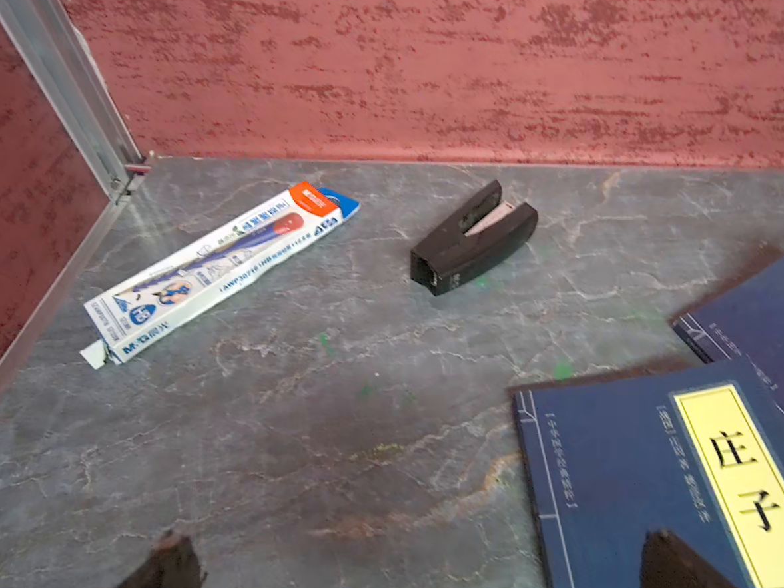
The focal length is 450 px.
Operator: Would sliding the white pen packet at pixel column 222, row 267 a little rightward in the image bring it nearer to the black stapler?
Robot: yes
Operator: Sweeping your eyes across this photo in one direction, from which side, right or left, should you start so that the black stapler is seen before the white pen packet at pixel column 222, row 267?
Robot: right
